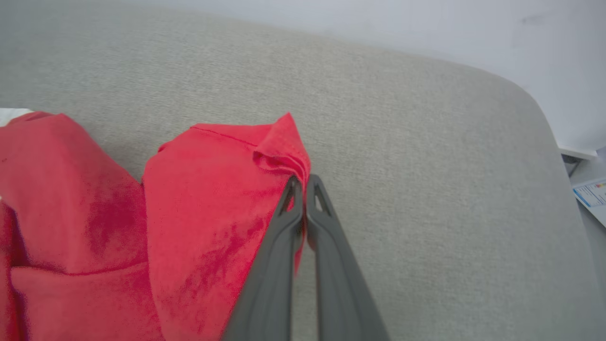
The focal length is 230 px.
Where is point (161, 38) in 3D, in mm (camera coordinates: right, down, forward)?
(-180, -165, 291)

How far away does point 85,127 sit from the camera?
0.729 feet

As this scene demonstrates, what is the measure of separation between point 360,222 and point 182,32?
1.064ft

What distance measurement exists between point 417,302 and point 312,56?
0.968 feet

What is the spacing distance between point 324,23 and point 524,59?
41.3 cm

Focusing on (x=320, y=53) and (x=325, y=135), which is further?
(x=320, y=53)

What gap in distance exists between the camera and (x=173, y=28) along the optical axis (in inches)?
12.01

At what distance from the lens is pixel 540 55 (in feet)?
1.420

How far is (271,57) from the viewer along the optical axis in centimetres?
29.1

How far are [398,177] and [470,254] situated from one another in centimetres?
9.5

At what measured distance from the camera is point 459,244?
0.697 ft

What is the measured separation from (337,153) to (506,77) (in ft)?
1.698

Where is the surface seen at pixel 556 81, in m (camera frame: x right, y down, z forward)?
(0.556, -0.187, 0.471)

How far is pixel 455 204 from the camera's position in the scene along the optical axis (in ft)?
0.749

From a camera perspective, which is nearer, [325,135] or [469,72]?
[325,135]

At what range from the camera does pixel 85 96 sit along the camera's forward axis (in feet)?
0.781

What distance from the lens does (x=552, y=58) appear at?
1.416 feet

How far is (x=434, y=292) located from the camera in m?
0.194

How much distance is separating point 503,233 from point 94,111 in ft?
1.419

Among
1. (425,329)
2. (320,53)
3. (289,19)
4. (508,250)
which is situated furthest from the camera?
(289,19)

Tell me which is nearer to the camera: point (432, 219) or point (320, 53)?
point (432, 219)

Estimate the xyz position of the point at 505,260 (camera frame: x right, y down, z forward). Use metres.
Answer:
(0.196, 0.089, 0.212)

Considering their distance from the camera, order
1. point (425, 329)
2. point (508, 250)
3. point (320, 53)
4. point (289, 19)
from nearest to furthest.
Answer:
1. point (425, 329)
2. point (508, 250)
3. point (320, 53)
4. point (289, 19)
